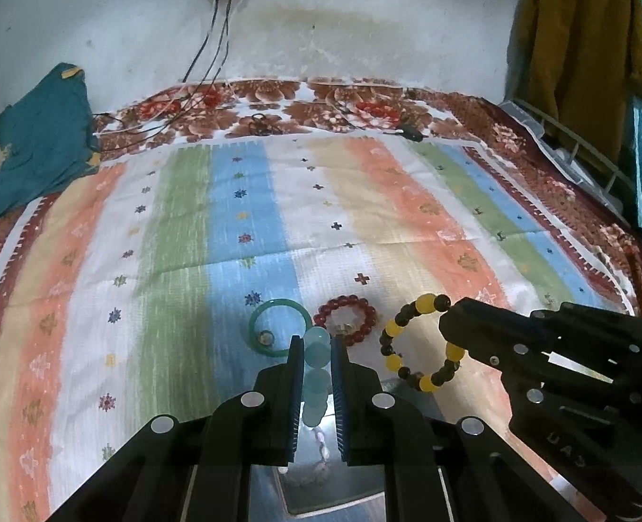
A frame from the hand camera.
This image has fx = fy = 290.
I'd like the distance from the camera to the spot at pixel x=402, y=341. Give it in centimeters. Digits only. 32.4
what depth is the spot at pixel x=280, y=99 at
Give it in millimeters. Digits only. 806
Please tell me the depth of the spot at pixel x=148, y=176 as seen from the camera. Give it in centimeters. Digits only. 52.4
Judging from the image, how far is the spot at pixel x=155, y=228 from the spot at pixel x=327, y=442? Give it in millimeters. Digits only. 404
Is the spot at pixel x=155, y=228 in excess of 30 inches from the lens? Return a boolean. false
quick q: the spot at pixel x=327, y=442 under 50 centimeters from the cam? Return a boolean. true
